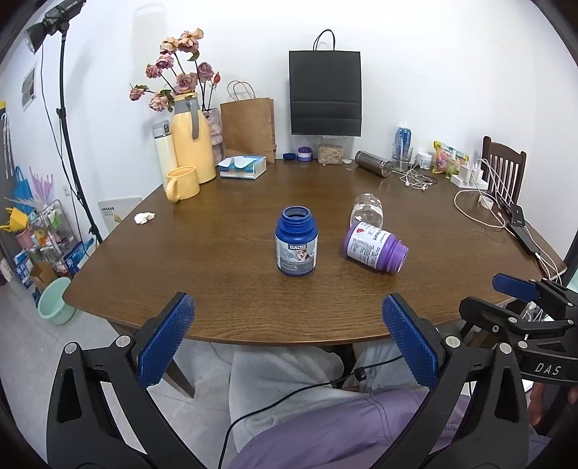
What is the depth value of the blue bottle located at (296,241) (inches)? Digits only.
12.1

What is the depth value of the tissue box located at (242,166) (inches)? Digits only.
26.0

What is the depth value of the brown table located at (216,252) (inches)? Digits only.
15.6

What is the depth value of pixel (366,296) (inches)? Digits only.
12.0

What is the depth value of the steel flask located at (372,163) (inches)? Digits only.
28.4

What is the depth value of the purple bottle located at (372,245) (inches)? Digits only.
12.6

